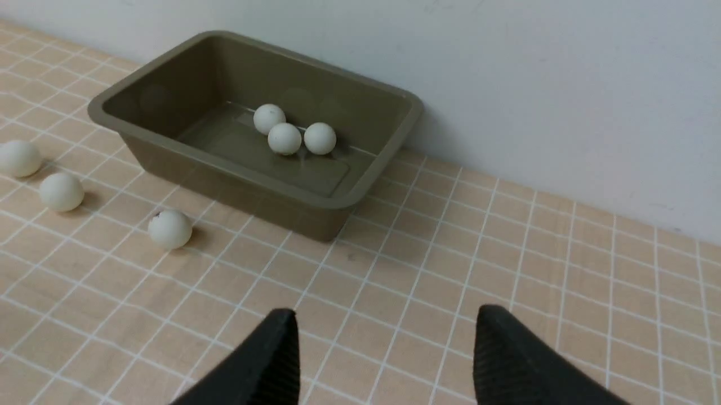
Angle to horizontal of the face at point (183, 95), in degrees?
83°
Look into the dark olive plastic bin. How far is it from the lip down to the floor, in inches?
4 inches
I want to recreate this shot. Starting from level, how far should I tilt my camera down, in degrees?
43°
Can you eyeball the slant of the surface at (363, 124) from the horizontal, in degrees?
85°
